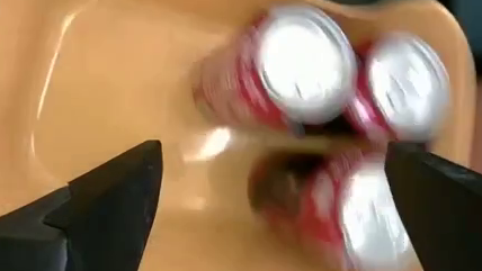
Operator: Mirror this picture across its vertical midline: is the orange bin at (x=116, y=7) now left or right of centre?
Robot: Right
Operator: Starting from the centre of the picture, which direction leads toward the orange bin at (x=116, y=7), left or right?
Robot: Left
